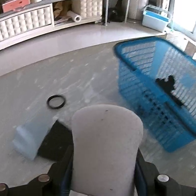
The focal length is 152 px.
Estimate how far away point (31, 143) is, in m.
0.285
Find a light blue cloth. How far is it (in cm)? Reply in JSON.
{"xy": [28, 139], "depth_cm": 29.0}
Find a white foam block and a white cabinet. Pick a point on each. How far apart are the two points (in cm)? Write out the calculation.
White foam block: pixel (105, 149), depth ~ 9.2 cm
White cabinet: pixel (14, 26), depth ~ 107.6 cm
Offset across the image ~ 115.8 cm
Depth offset = 107.6 - 9.2 = 98.4 cm
Distance = sqrt(offset across the image**2 + depth offset**2) = sqrt(115.8**2 + 98.4**2) = 152.0 cm
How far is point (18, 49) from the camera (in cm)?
121.4
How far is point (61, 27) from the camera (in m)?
1.374
